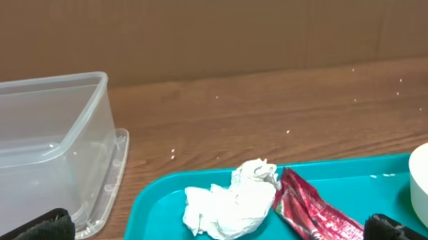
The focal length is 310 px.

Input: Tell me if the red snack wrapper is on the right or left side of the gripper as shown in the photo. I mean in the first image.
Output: right
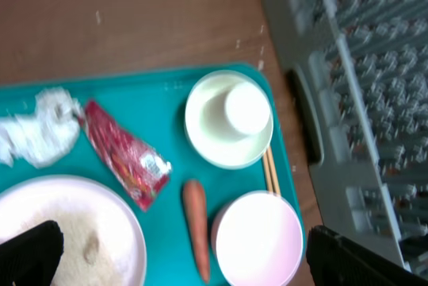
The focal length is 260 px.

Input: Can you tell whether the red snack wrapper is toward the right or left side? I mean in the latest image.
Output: left
